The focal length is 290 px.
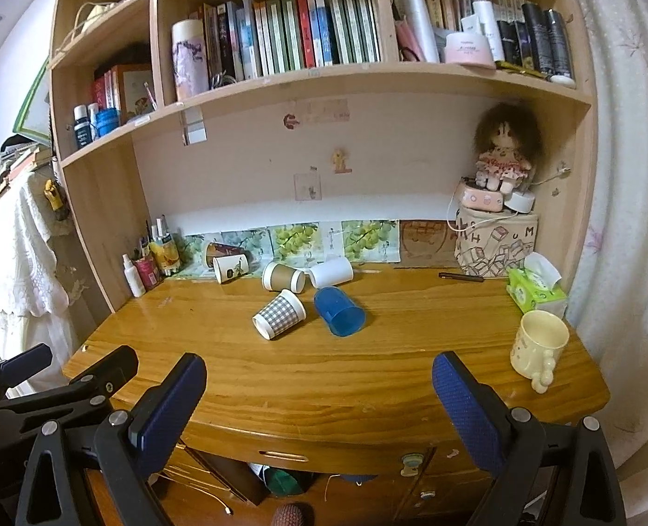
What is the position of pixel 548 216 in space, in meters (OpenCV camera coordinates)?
(0.506, -0.109, 0.494)

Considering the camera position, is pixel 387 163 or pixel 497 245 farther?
pixel 387 163

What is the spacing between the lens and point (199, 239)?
0.83m

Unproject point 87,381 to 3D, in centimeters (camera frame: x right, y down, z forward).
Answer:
(-10.3, 5.0, 8.4)

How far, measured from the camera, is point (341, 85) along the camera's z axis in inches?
17.62

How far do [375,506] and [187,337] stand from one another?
823mm

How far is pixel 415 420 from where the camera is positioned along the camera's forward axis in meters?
0.33

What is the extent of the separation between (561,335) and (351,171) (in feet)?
1.92

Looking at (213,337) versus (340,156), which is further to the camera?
(340,156)

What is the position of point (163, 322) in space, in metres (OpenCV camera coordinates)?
(-0.382, 0.138, 0.595)

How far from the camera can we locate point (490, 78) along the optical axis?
1.001ft

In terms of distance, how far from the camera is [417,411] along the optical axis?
13.62 inches

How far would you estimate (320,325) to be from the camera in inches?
21.42

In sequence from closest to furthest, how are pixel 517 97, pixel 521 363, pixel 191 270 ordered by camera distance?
pixel 521 363 → pixel 517 97 → pixel 191 270

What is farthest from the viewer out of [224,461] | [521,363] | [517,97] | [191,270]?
[191,270]

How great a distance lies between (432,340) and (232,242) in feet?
2.04

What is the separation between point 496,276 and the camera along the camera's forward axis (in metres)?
0.60

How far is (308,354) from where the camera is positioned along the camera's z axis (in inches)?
18.76

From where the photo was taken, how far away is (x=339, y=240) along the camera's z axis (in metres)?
0.78

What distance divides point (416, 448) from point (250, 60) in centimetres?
71.3

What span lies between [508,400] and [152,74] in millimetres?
1079

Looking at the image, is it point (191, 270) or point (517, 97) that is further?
point (191, 270)

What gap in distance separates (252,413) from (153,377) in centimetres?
22.5
